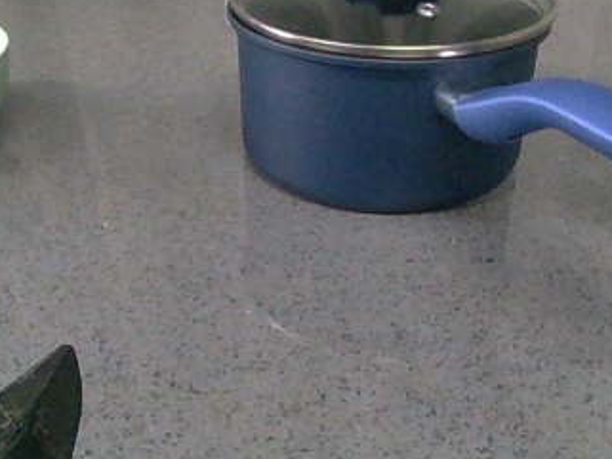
**Compare point (216, 187) with point (490, 431): which one is closer to the camera? Tell me briefly.**
Weighing point (216, 187) against point (490, 431) for camera distance, the nearer is point (490, 431).

**Which one is deeper in the image, point (374, 450) or point (183, 42)? Tell me briefly.**
Of point (183, 42) and point (374, 450), the camera is farther from point (183, 42).

**Report the point-to-point distance between point (374, 450) and point (183, 42). Tell me briefly.**
Taking depth into account, point (374, 450) and point (183, 42) are 43.1 cm apart.

**Which object, point (71, 397) or point (346, 136), has more distance to the camera? Tell me briefly.**
Comparing how far point (71, 397) and point (346, 136) are from the camera, the farther is point (346, 136).

**Depth to point (248, 298), please. Tell me briefly.**
In this image, the depth of point (248, 298) is roughly 33.1 cm.

**In the actual world, point (216, 187) is how far from point (490, 431)? Tell me briefly.**
The distance from point (216, 187) to point (490, 431) is 20.5 cm.

